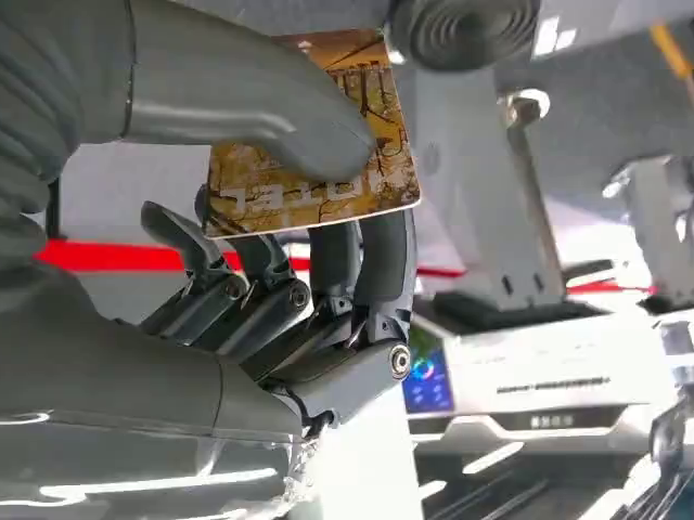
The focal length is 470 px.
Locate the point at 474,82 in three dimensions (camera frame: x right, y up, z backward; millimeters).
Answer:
(371, 515, -1347)

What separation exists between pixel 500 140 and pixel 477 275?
1.363 feet

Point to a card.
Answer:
[390,173]

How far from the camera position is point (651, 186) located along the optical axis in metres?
3.01

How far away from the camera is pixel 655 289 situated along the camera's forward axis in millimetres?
2905

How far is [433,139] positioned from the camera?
4.351 ft

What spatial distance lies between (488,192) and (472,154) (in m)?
0.12

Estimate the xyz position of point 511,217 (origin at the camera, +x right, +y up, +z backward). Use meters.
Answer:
(0.437, 0.114, -1.228)

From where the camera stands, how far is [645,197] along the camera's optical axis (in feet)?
9.86

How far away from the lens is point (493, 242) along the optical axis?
3.875ft

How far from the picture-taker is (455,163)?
123.2 centimetres

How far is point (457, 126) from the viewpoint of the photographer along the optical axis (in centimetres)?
127.3

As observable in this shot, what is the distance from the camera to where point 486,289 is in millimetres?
1149
